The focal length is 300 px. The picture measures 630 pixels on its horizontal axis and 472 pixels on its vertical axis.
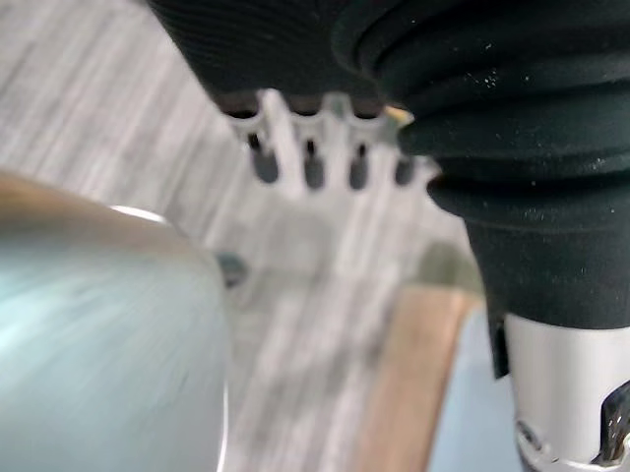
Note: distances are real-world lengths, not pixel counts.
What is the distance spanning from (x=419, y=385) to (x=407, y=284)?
0.226m

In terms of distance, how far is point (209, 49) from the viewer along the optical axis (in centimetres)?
8.0

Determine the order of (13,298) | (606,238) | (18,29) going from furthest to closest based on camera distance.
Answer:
(18,29) > (13,298) > (606,238)

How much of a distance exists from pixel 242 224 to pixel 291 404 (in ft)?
1.159

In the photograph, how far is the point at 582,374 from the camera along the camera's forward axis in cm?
7.4

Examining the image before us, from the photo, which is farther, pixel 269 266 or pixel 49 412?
pixel 269 266

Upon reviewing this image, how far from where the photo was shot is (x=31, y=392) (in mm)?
107

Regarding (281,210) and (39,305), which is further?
(281,210)

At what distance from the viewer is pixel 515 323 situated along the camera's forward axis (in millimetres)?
82

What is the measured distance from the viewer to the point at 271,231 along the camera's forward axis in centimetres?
57.3

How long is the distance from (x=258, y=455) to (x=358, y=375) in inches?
9.22

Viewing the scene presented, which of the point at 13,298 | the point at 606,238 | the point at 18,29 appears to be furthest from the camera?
the point at 18,29

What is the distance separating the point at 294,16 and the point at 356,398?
2.157ft

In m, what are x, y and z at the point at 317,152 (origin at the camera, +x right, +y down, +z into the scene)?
(-0.004, -0.051, 0.163)

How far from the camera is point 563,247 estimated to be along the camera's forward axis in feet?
0.209

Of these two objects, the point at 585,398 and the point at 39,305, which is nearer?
the point at 585,398

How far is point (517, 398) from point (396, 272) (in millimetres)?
575

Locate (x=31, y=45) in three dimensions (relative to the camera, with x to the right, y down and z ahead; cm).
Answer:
(-48.1, -32.9, 47.2)

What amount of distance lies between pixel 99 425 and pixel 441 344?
466mm

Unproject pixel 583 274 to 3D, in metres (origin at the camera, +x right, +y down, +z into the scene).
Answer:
(0.056, 0.006, 0.065)

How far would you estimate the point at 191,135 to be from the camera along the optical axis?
1.769ft

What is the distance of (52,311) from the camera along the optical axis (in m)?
0.116

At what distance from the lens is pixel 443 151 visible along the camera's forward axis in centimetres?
6.4
